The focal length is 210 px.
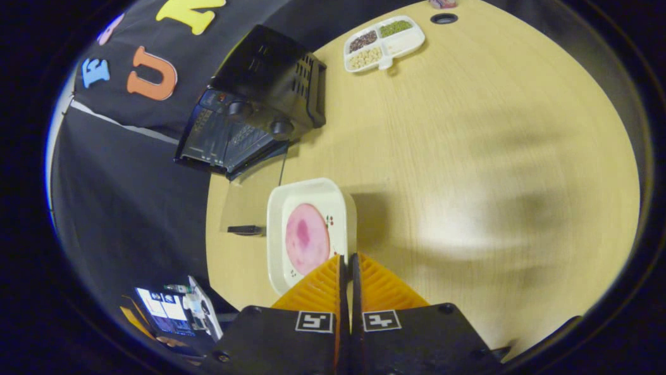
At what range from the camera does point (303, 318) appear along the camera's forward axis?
0.214 feet

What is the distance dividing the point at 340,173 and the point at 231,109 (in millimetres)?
185

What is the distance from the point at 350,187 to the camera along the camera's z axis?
0.889 ft

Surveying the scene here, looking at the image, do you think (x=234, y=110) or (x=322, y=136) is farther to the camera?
(x=322, y=136)

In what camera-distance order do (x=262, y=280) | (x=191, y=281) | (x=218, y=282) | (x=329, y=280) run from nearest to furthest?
(x=329, y=280) < (x=262, y=280) < (x=218, y=282) < (x=191, y=281)

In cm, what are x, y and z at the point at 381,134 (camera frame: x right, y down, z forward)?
(6.3, -7.8, 25.3)

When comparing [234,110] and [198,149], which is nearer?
[234,110]

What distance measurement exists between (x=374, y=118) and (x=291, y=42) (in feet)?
0.885

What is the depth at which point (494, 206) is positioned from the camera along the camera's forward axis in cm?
14.5

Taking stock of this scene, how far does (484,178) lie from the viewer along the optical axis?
156 mm

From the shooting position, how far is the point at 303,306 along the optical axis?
0.083 metres

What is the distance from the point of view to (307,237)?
0.191 m

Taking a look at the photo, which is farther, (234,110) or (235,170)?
(235,170)

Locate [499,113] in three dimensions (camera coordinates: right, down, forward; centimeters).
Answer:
(17.5, -8.6, 14.8)

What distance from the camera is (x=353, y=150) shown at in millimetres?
281

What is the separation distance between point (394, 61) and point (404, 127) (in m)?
0.149

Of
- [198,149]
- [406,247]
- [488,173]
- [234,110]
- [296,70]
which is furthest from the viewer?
[198,149]

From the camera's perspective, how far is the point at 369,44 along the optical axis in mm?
290

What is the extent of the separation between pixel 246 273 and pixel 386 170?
44.5 centimetres

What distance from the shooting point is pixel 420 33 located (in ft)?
0.699

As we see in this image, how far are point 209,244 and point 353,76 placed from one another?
862 millimetres

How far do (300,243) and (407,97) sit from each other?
24.1cm

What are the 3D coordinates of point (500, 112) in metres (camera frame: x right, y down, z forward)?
(0.177, -0.088, 0.146)
